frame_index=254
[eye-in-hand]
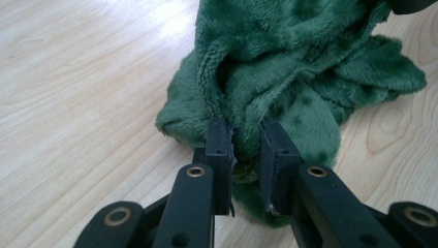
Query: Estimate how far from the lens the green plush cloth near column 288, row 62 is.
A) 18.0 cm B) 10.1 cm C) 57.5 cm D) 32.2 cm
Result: B
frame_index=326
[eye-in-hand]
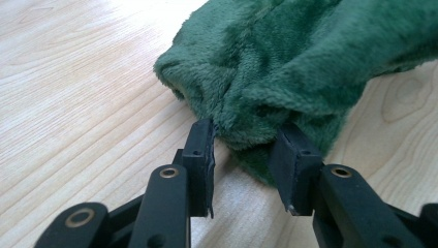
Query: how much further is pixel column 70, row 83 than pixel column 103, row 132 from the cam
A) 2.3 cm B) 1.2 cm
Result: A
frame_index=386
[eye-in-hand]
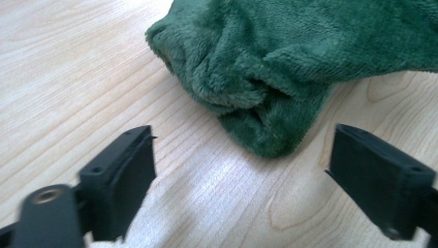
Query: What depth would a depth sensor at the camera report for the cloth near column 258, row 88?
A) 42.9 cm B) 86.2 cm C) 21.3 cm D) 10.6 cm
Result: D
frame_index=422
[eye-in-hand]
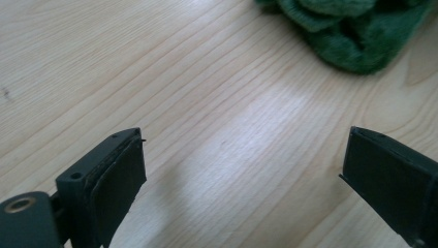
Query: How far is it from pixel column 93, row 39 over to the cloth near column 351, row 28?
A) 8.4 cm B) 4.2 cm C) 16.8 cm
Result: C
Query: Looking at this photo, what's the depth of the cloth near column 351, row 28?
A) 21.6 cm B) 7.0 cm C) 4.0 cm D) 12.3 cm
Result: D
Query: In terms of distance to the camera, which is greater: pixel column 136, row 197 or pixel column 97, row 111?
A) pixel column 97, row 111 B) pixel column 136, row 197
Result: A
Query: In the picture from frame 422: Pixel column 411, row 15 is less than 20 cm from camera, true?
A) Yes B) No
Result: A
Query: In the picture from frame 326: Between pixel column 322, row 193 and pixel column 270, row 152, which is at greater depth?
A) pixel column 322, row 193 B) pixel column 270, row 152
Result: B
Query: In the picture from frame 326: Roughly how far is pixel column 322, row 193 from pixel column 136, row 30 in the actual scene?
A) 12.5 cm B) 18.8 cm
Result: B
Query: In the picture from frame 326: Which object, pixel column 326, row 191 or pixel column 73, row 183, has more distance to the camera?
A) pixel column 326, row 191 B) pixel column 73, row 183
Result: B
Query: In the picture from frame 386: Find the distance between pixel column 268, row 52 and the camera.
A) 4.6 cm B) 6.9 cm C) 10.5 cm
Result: C
